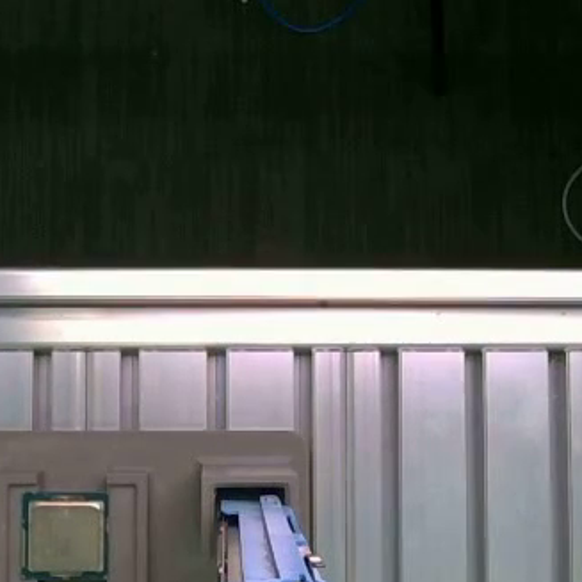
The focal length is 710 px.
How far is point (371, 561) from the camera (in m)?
0.32
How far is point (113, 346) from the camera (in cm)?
32.1
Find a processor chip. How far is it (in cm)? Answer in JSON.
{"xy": [63, 524], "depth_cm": 29.7}
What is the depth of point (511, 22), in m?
1.18
